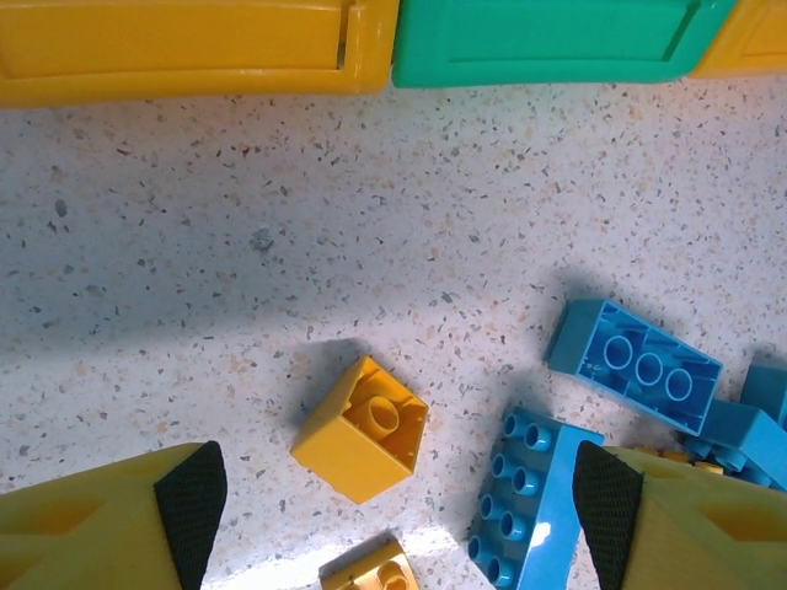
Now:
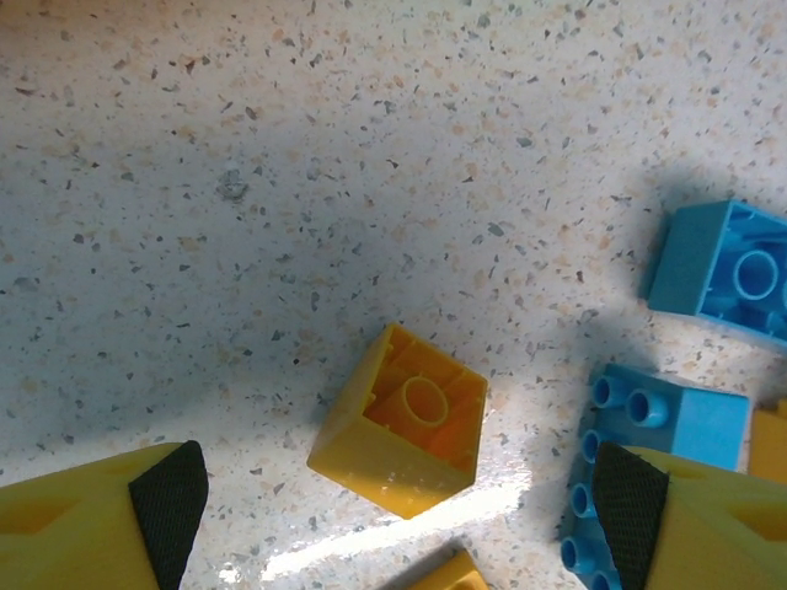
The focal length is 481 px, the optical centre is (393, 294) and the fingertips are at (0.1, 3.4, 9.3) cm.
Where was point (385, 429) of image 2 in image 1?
[356, 427]
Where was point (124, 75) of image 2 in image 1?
[197, 151]
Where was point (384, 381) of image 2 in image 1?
[356, 396]
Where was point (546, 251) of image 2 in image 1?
[481, 318]
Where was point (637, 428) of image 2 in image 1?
[529, 450]
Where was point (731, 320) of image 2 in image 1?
[602, 382]
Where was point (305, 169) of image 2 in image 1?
[316, 235]
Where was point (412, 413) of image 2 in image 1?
[374, 421]
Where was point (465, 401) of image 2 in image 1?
[411, 418]
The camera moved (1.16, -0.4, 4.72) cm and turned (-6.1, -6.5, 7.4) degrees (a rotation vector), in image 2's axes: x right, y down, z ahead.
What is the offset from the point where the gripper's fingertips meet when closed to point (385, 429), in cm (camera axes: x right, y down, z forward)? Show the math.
In image 1: (356, 427)
Lens distortion: small
Corrected for the turn = (356, 427) rotated by (6.1, 6.5, -7.4) degrees = (425, 373)
Parallax in y = 373 - 429 = -56 px
Pixels from centre = 373 - 294 = 79 px
Depth = (focal length * move down - pixels from centre * move ahead) / parallax = (481 * (-0.4) - 79 * 4.72) / (-56) = (-192.4 - 372.88) / (-56) = -565.28 / (-56) = 10.1 cm
Right of the camera = (x - centre x) * depth / focal length = (385 - 393) * 10.1 / 481 = -0.2 cm
Down from the camera = (y - centre y) * depth / focal length = (429 - 294) * 10.1 / 481 = 2.8 cm
Offset = (right, down, depth) - fingertips = (-0.2, 2.8, 10.1) - (0.1, 3.4, 9.3) = (-0.3, -0.6, 0.8) cm
Between the fingers? maybe
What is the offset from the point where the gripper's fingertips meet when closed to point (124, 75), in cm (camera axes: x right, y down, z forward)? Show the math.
In image 1: (197, 151)
Lens distortion: small
Corrected for the turn = (197, 151) rotated by (6.1, 6.5, -7.4) degrees = (233, 124)
Parallax in x = 233 - 124 = 109 px
Pixels from centre = 233 - 393 = -160 px
Depth = (focal length * move right - pixels from centre * move ahead) / parallax = (481 * 1.16 - (-160) * 4.72) / 109 = (557.96 - (-755.2)) / 109 = 1313.16 / 109 = 12.0 cm
Right of the camera = (x - centre x) * depth / focal length = (124 - 393) * 12.0 / 481 = -6.7 cm
Down from the camera = (y - centre y) * depth / focal length = (75 - 294) * 12.0 / 481 = -5.5 cm
Offset = (right, down, depth) - fingertips = (-6.7, -5.5, 12.0) - (0.1, 3.4, 9.3) = (-6.8, -8.9, 2.7) cm
Between the fingers? no
